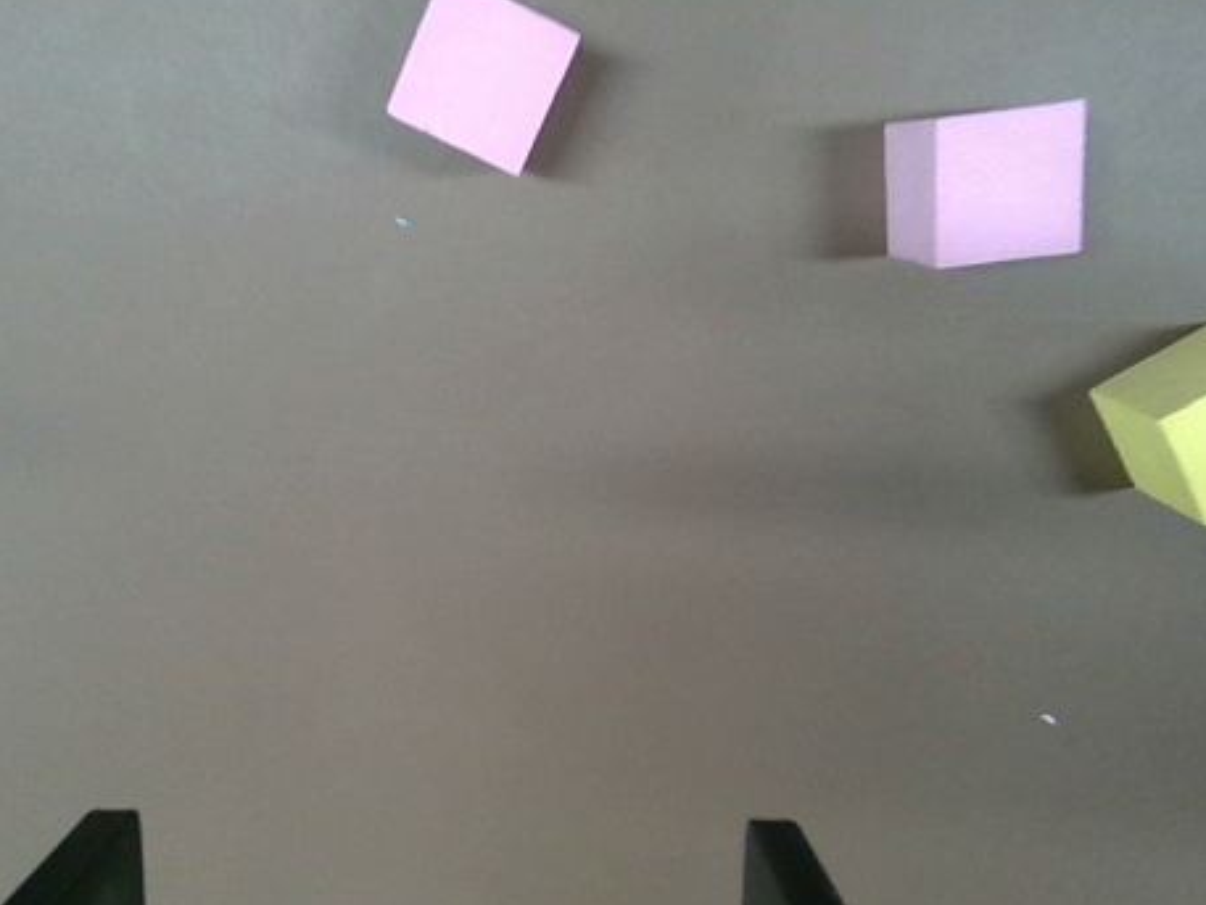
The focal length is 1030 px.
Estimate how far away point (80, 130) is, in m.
0.48
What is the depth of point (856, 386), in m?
0.50
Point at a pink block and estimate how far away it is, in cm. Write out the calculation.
Pixel: (484, 72)
Edge pixels: (448, 142), (515, 2)
Span in the image = √((515 - 448)² + (142 - 2)²) = 155 px
True span ≈ 5.9 cm
Distance from the camera = focal length · true span / span in the image = 1030 · 5.9 / 155 = 39.2 cm
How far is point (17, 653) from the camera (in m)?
0.57
